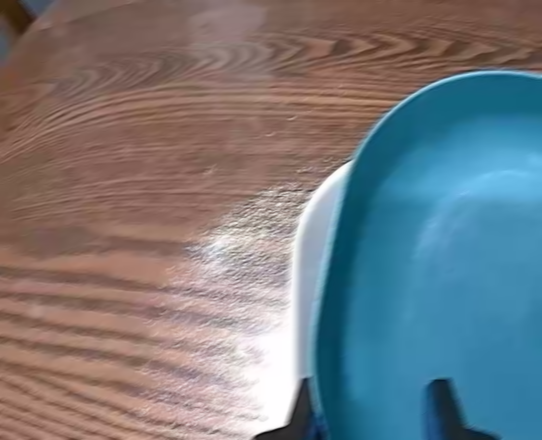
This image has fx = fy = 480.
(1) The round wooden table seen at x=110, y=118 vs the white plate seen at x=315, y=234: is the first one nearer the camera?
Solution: nope
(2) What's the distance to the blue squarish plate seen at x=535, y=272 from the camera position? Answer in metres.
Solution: Approximately 0.120 m.
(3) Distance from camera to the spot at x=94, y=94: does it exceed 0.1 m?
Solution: yep
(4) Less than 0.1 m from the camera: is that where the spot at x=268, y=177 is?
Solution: nope
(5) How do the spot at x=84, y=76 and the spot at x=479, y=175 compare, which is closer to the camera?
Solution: The spot at x=479, y=175 is closer to the camera.
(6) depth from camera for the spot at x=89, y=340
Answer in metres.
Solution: Maybe 0.183 m.
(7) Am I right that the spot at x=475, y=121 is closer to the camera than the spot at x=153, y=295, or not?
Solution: yep
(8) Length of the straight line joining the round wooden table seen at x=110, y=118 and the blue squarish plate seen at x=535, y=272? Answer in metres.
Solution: That's roughly 0.226 m.
